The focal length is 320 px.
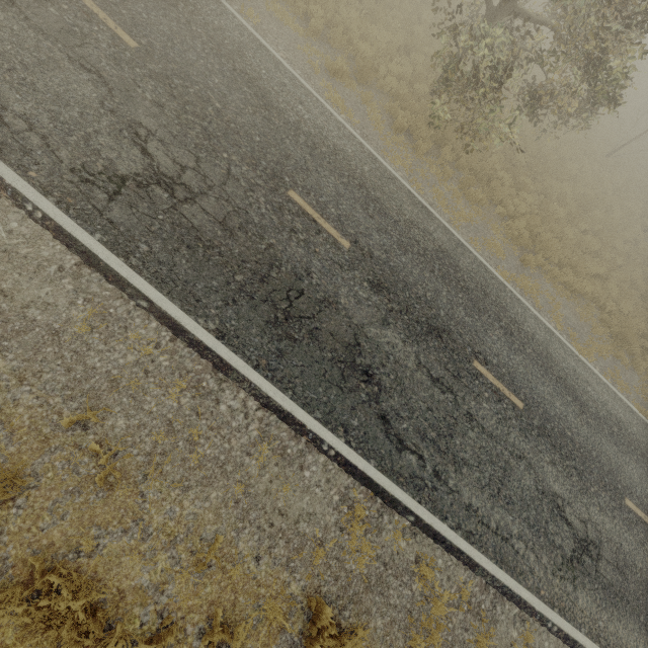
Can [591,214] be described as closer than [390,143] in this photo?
No

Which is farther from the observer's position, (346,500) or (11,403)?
(346,500)

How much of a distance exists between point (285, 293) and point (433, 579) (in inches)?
228

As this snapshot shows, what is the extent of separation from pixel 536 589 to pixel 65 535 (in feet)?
27.1

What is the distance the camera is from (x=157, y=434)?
464 centimetres

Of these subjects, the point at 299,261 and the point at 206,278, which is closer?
the point at 206,278

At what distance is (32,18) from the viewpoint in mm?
5727

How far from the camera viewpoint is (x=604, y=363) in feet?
37.3

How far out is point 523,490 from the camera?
7.14 m

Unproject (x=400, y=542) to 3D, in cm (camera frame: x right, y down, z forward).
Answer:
(134, 384, 570)

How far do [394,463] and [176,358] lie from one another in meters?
4.24

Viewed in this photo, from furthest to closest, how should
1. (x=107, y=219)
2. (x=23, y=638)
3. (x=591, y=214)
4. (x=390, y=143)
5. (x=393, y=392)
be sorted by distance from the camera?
(x=591, y=214) > (x=390, y=143) > (x=393, y=392) > (x=107, y=219) > (x=23, y=638)

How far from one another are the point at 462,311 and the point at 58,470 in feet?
27.5

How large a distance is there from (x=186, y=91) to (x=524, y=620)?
12.5m

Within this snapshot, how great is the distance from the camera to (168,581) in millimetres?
4141

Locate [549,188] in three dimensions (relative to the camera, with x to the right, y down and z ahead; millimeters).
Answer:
(9685, -5811, 13930)

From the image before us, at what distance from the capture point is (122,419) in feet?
14.8

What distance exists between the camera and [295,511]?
5105 millimetres

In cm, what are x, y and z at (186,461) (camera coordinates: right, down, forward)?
(-198, 198, 469)

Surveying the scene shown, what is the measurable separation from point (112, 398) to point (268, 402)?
7.33 feet

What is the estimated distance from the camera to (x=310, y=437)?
5.54 m

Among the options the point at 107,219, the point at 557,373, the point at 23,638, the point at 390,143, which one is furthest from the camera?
the point at 390,143

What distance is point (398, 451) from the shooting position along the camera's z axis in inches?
241
